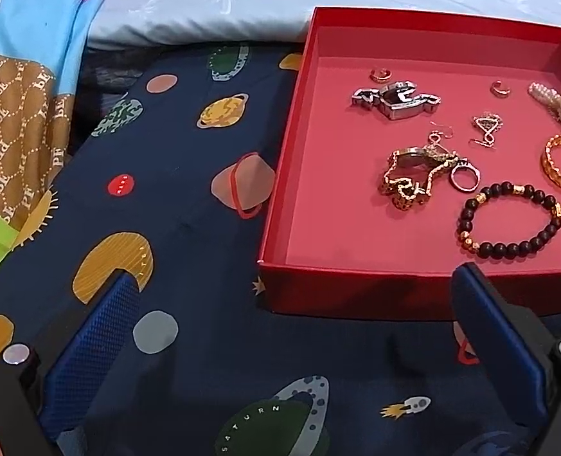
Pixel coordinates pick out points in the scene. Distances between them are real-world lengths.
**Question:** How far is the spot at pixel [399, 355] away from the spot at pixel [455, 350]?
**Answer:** 0.028 m

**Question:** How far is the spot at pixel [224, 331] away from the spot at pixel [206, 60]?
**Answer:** 0.263 m

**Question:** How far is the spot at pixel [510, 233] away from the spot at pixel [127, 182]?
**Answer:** 0.246 m

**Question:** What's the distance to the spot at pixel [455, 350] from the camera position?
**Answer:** 0.171 m

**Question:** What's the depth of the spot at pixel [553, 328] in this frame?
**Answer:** 0.165 m

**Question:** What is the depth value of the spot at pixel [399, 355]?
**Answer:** 0.174 m

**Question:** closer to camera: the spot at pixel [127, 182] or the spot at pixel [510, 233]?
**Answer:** The spot at pixel [510, 233]

